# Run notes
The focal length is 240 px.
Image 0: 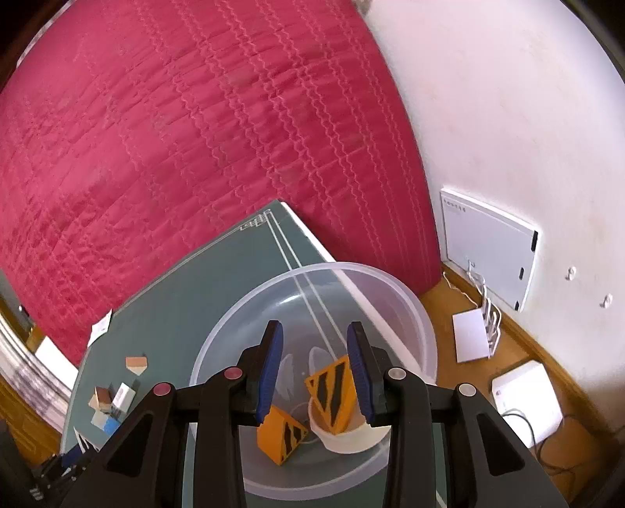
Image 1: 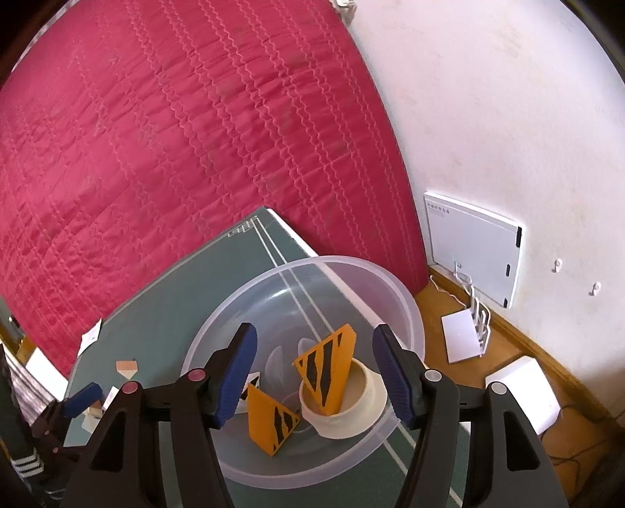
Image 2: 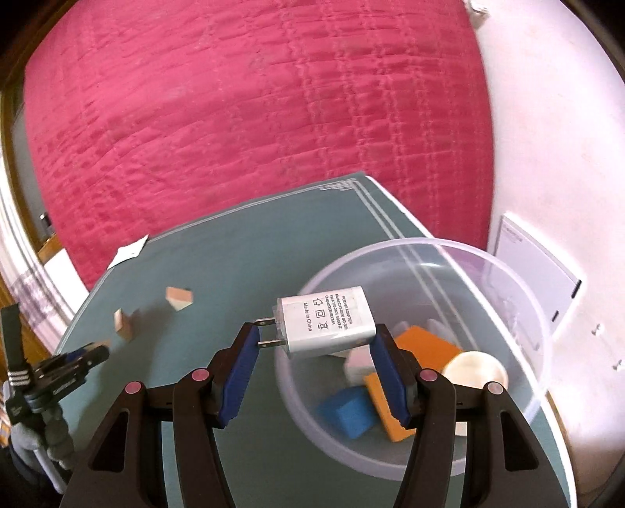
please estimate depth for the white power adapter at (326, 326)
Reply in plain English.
Looks like 4.3 in.

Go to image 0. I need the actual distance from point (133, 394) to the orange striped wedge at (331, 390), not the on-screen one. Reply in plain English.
It comes to 13.2 in.

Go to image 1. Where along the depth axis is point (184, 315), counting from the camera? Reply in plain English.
I'd estimate 14.1 in.

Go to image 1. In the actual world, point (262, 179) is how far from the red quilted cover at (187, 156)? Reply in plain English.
Around 8.7 in.

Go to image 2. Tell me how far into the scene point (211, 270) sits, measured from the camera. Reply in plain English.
Estimated at 14.4 in.

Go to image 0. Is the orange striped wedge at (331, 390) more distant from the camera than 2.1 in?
Yes

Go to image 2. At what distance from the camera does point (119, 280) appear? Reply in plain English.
That's 17.6 in.

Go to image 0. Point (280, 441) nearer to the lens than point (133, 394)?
Yes

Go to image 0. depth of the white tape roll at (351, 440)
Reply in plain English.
It's roughly 4.9 in from the lens.

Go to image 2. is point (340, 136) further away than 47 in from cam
No

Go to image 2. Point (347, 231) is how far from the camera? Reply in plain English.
About 14.1 in from the camera.

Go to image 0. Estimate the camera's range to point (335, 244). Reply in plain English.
29.5 in from the camera.

